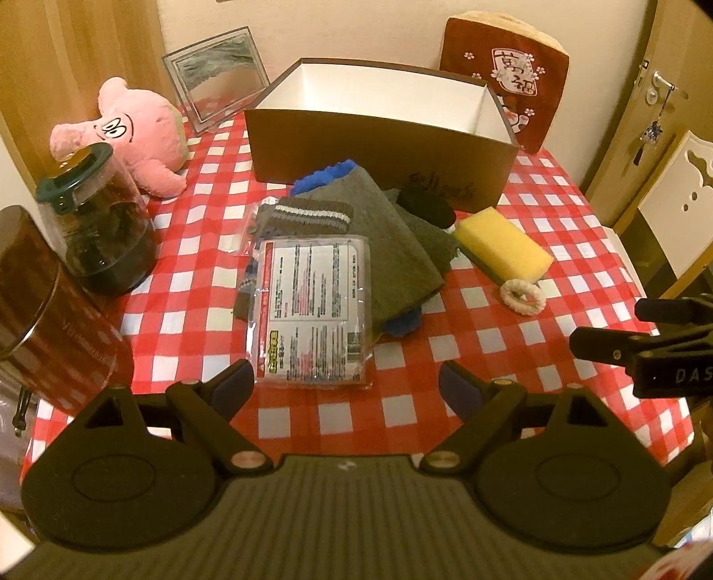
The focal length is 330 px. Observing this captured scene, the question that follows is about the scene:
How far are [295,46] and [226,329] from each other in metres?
0.635

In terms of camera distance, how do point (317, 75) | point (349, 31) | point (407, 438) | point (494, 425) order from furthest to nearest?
point (349, 31) > point (317, 75) > point (407, 438) > point (494, 425)

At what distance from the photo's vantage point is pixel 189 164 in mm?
483

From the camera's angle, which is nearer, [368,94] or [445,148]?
[445,148]

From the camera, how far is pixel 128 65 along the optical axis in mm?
408

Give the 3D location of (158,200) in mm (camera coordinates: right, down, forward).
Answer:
(-282, -125, 432)

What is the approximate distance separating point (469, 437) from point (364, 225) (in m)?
0.290

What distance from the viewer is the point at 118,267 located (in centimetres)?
30.3

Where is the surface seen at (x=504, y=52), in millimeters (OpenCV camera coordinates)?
(269, -391, 417)

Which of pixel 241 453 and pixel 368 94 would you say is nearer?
pixel 241 453

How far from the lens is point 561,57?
0.366 m

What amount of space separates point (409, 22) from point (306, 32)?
0.227 meters

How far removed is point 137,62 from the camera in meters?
0.436

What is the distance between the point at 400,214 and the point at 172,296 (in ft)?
0.877

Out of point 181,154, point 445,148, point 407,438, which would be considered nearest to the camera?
point 407,438

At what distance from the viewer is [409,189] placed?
1.226 feet

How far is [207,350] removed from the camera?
0.301 metres

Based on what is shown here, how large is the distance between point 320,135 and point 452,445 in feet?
1.255

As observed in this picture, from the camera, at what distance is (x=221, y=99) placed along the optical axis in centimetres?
54.7

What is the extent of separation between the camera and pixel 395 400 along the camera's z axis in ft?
0.908

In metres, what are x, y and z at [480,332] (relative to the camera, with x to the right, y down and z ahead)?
(0.137, 0.050, 0.319)

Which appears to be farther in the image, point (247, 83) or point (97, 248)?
point (247, 83)

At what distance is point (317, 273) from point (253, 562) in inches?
11.05
